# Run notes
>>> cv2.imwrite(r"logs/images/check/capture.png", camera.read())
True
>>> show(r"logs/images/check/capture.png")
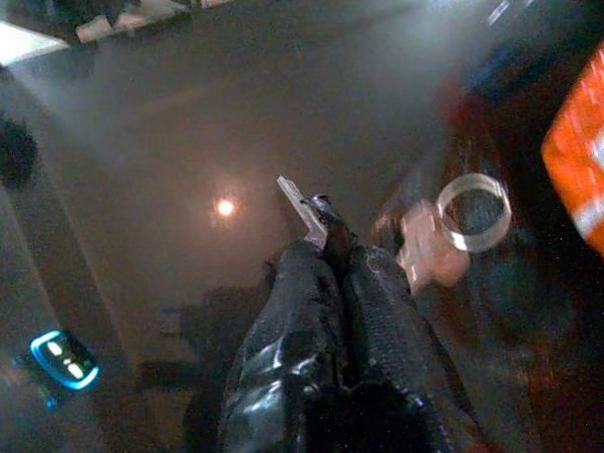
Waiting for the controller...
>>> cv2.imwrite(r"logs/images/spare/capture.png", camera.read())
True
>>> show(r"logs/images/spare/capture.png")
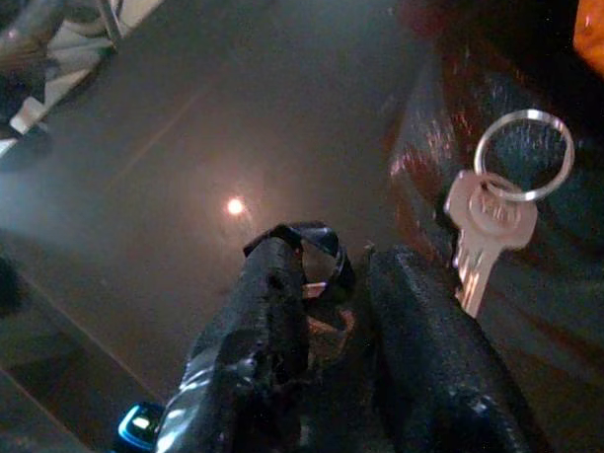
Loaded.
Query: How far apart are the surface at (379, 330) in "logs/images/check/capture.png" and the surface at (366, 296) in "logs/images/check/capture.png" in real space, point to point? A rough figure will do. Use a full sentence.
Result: Between the surface at (379, 330) in "logs/images/check/capture.png" and the surface at (366, 296) in "logs/images/check/capture.png", the distance is 1 cm.
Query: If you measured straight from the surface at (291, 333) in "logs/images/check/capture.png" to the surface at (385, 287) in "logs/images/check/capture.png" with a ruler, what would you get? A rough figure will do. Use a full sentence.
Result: The distance from the surface at (291, 333) in "logs/images/check/capture.png" to the surface at (385, 287) in "logs/images/check/capture.png" is 2 cm.
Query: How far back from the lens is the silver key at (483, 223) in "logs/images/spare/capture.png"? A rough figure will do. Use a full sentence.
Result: Seen from the camera, the silver key at (483, 223) in "logs/images/spare/capture.png" lies at a depth of 10 cm.
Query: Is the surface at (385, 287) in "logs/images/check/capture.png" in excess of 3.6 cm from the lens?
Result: Yes.
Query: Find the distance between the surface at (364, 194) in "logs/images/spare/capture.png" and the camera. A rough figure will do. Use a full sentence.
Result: In camera coordinates, the surface at (364, 194) in "logs/images/spare/capture.png" has a depth of 12 cm.
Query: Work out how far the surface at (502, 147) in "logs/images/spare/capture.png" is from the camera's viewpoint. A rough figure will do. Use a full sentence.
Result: The camera is separated from the surface at (502, 147) in "logs/images/spare/capture.png" by 12 cm.
